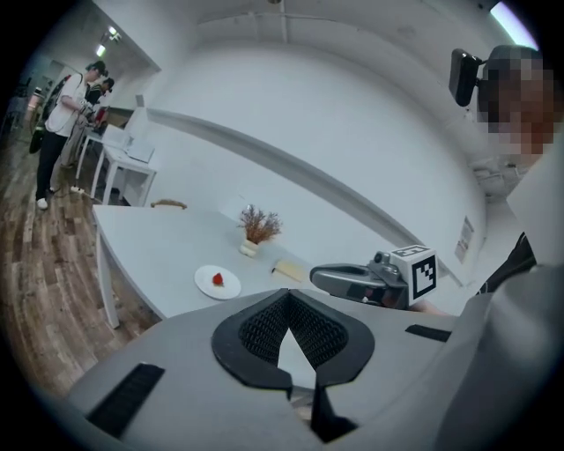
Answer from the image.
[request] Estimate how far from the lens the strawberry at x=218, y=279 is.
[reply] 0.373 m
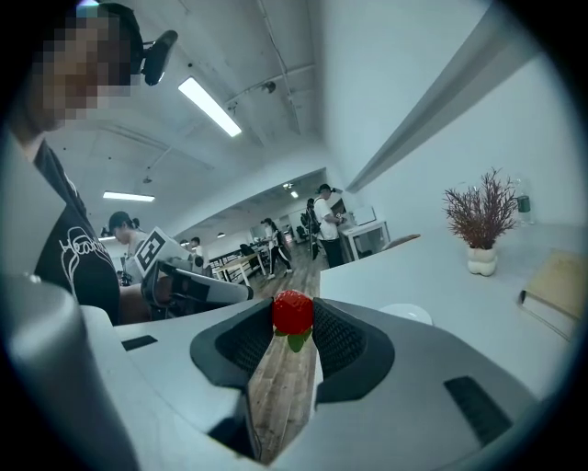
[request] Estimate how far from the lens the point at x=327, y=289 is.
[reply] 0.574 m
